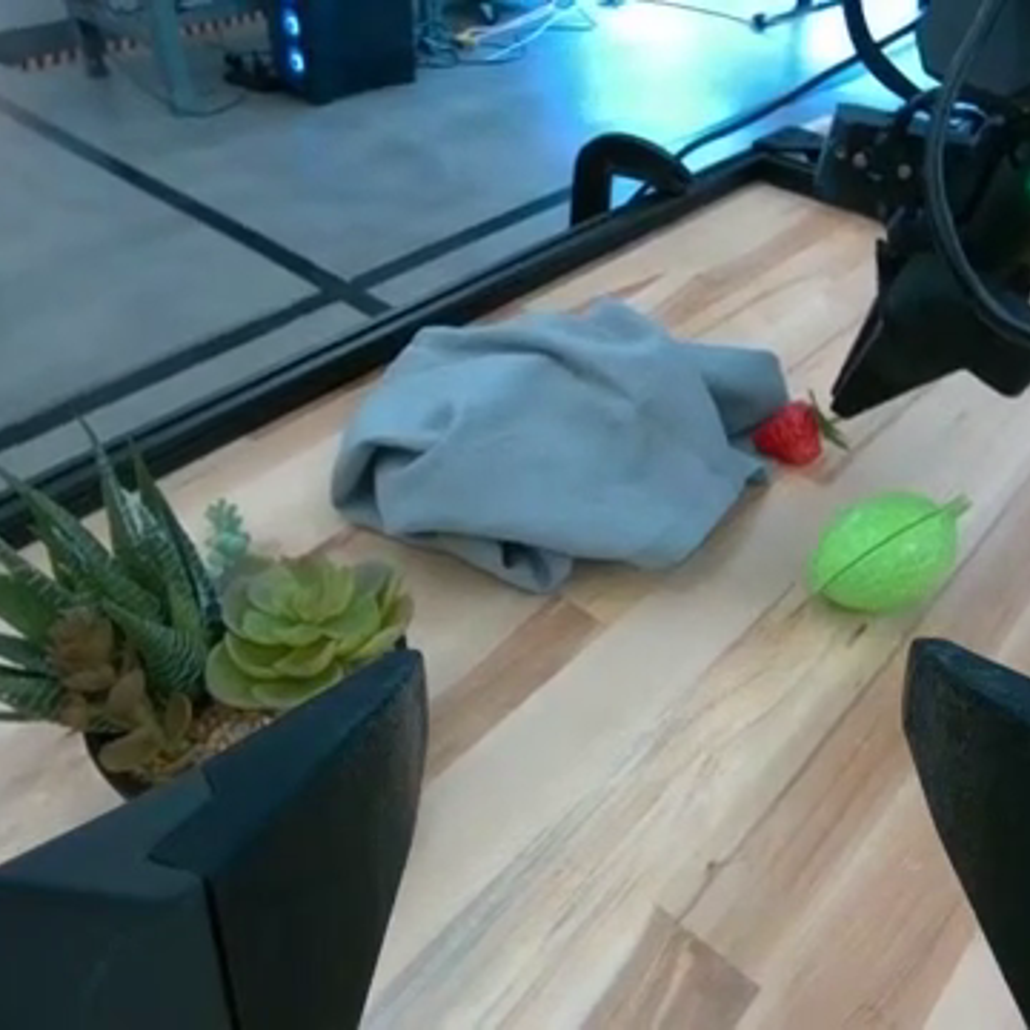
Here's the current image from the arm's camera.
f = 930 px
The green fruit seen at (x=882, y=562) lies at a distance from the potted plant seen at (x=161, y=645) of about 28 centimetres.
Measured across, the grey cloth seen at (x=545, y=447) comes to 18 centimetres.
Between the grey cloth seen at (x=545, y=447) and the potted plant seen at (x=161, y=645), the one closer to the camera is the potted plant.
